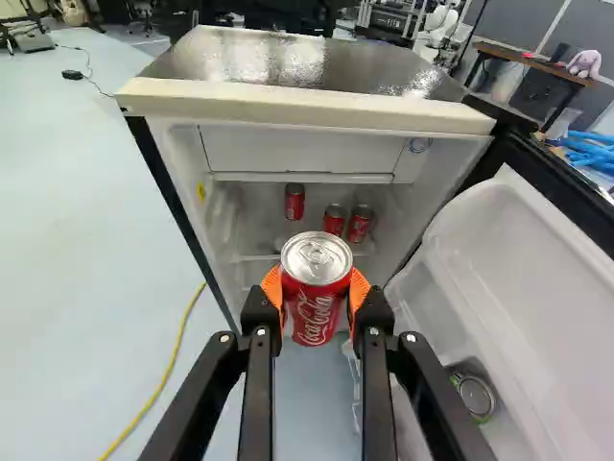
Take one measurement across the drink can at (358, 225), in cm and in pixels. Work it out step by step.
True span ≈ 10.7 cm
Opposite edges: (354, 242), (364, 204)
Span in pixels = √((364 − 354)² + (242 − 204)²) = 39 px
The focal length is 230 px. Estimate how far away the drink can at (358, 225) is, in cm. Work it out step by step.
Depth = focal length × true span ÷ span in pixels = 230 × 10.7 ÷ 39 = 63.1 cm
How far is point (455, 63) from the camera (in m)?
2.444
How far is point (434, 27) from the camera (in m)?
2.203
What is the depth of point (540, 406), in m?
0.225
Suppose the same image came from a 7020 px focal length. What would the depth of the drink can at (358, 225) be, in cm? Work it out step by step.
Depth = focal length × true span ÷ span in pixels = 7020 × 10.7 ÷ 39 = 1926.0 cm
